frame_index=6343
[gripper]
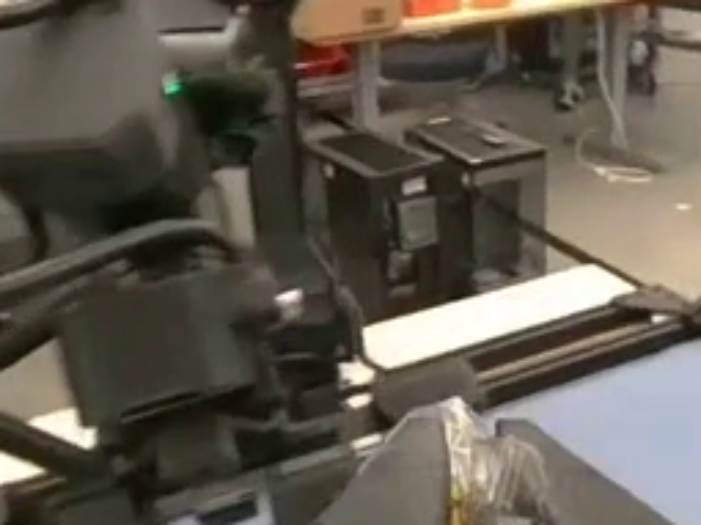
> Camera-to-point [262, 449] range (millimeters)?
281 millimetres
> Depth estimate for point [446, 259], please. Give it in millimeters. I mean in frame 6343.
2466 millimetres
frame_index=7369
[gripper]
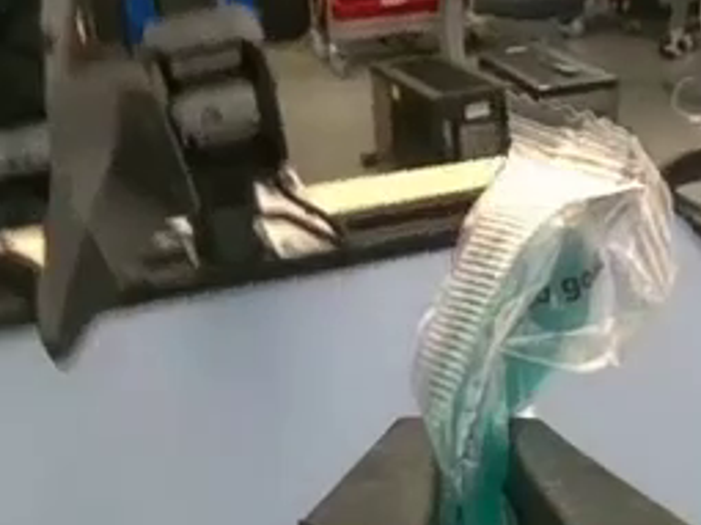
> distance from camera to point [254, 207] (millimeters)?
694 millimetres
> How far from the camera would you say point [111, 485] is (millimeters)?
488 millimetres
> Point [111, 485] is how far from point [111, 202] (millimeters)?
278 millimetres
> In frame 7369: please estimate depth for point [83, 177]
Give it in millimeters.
246 millimetres
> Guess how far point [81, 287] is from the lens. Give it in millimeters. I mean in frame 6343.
262 millimetres
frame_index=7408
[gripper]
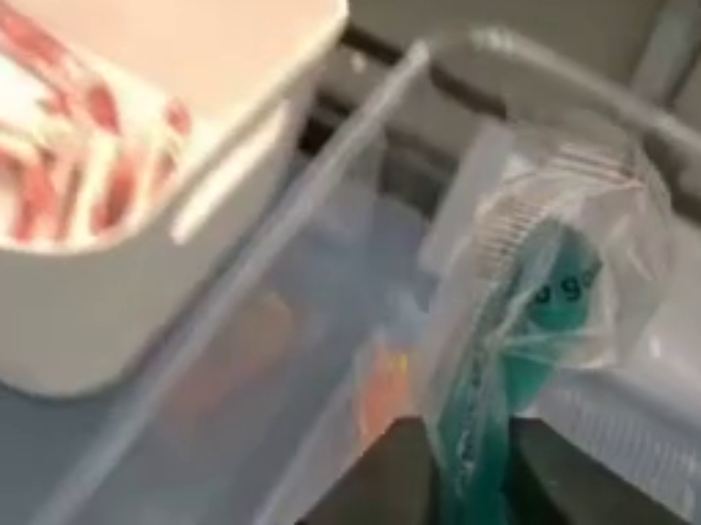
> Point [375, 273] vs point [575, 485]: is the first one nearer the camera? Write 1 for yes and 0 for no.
0
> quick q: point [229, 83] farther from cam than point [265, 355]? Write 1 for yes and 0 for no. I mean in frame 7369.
0
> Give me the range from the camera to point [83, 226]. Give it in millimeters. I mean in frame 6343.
276 millimetres
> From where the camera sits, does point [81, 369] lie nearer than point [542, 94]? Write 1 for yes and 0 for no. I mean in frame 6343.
1
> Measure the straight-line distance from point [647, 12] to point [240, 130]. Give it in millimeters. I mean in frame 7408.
2002 millimetres
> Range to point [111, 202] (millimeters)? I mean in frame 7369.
255 millimetres
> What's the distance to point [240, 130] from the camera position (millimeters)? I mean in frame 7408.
226 millimetres
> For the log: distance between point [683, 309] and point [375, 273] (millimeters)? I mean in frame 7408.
103 millimetres
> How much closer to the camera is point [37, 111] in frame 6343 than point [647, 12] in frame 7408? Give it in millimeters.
1767 millimetres
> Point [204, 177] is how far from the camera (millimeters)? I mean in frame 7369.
300 millimetres
